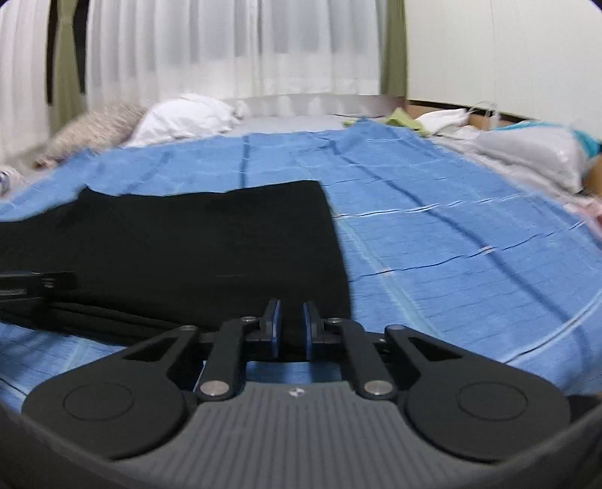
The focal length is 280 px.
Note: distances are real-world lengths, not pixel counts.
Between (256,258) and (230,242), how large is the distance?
0.03m

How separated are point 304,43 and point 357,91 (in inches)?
17.74

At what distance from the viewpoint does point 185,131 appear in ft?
3.36

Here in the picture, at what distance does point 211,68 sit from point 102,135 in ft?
2.64

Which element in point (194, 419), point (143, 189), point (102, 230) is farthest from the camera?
point (143, 189)

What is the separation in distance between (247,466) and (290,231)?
0.638 feet

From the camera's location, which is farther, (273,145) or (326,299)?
(273,145)

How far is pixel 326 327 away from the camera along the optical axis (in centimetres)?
9.9

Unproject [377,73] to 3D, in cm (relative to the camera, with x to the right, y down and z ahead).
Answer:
(49.2, -103.2, 150.0)

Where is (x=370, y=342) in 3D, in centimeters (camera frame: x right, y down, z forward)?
(2.2, 3.1, 7.9)

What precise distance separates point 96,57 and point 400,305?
2152mm

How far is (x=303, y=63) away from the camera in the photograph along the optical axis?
1469 mm

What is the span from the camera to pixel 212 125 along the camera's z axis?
3.539ft

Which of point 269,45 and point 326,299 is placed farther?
point 269,45

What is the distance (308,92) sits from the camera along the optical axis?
5.148 feet

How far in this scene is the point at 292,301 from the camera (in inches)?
6.19

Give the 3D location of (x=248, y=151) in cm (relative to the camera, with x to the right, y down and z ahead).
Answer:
(-11.2, -19.2, 59.7)

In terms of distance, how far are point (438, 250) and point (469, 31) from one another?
3.858ft

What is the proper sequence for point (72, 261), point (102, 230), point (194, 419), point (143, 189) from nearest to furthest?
point (194, 419)
point (72, 261)
point (102, 230)
point (143, 189)

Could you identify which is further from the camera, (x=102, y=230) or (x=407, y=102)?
(x=407, y=102)

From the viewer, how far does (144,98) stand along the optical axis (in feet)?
4.71

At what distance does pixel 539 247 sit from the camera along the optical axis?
0.19m

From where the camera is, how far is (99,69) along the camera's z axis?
4.107 feet
